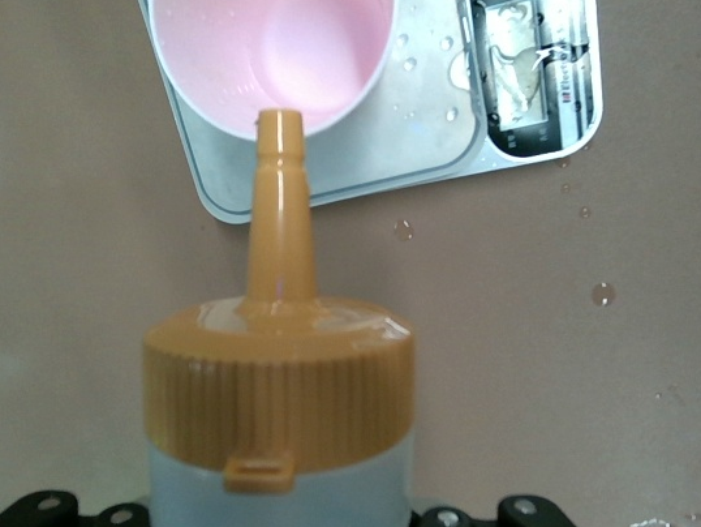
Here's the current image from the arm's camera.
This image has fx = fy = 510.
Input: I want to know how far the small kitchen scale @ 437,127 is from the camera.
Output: Depth: 234 mm.
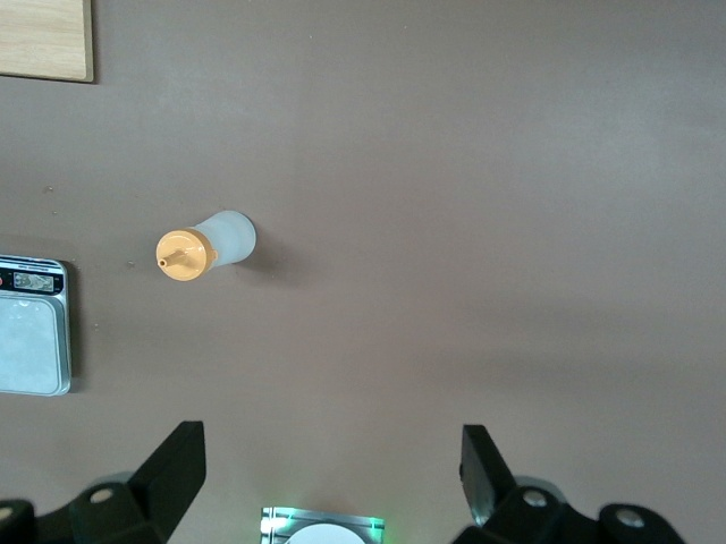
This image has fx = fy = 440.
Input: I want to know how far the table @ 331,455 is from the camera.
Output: Depth: 673 mm.
